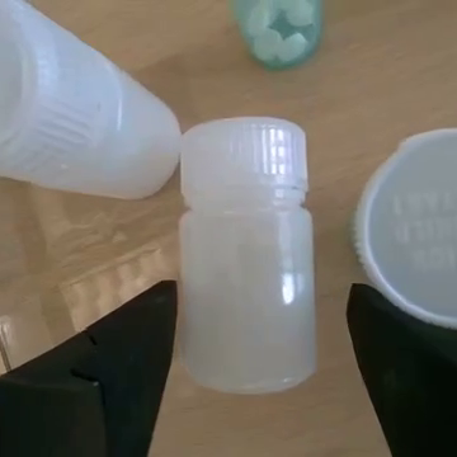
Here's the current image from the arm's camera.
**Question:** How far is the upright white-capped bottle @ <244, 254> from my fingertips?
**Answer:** It's 1.1 in.

